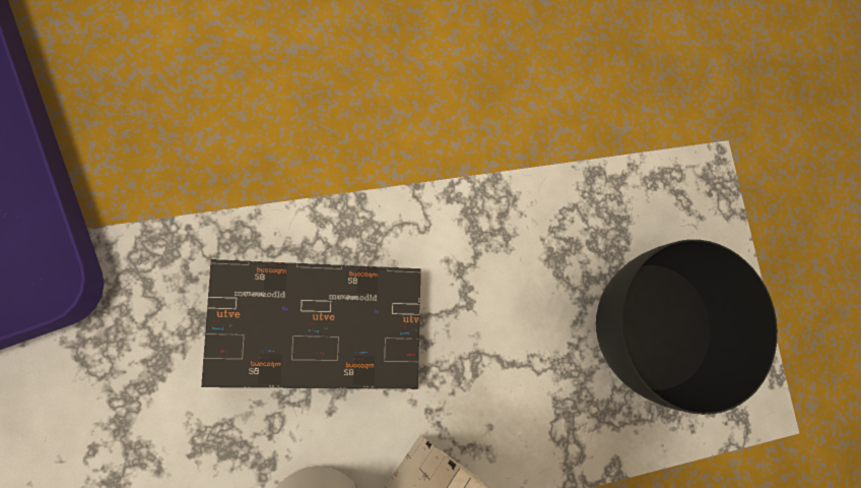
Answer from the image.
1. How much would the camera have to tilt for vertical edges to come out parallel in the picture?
76°
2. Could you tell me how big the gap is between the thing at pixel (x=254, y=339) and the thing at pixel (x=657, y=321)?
129 millimetres
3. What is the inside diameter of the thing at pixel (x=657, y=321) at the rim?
114 millimetres
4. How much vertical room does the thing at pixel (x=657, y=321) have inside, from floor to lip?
58 millimetres
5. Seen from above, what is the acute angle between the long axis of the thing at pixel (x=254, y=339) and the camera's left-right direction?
1°
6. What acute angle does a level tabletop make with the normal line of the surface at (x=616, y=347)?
2°
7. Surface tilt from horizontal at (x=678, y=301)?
0°
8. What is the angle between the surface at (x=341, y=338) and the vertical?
90°
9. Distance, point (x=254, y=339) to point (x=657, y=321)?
295 millimetres
